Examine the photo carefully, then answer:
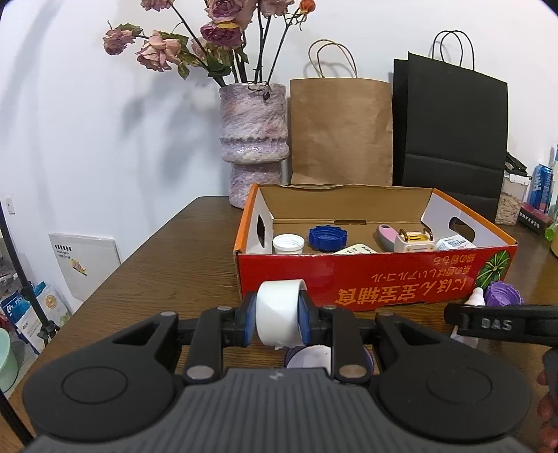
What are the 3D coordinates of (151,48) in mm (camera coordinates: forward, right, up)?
(292, -196, 285)

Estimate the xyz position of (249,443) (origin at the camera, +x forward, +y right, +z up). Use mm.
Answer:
(37, -5, -39)

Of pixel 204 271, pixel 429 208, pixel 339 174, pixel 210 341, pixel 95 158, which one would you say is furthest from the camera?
pixel 95 158

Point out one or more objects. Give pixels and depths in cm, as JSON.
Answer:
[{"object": "white tape roll", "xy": [276, 309], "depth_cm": 12.4}, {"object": "white cap", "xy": [288, 243], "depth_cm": 34.6}, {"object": "black paper bag", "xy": [450, 132], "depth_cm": 39.3}, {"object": "brown paper bag", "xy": [340, 132], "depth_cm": 47.0}, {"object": "blue cap", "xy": [328, 237], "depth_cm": 35.5}, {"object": "red cardboard box", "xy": [365, 276], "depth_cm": 22.1}]

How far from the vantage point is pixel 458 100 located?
36.6cm

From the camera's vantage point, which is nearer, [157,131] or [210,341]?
[210,341]

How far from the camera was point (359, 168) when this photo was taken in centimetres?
48.1

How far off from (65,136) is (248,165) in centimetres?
68.9

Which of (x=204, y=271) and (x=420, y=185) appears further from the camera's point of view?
(x=420, y=185)

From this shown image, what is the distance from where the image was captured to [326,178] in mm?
509

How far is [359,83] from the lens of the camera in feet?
1.41

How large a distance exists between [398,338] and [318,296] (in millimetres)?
160

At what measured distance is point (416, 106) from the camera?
38.8cm

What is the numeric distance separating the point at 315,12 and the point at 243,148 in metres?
0.37

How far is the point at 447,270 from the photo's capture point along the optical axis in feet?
0.73

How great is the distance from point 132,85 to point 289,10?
43.6 cm

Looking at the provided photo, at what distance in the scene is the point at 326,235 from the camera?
0.36 meters

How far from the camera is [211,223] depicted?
45.4 cm
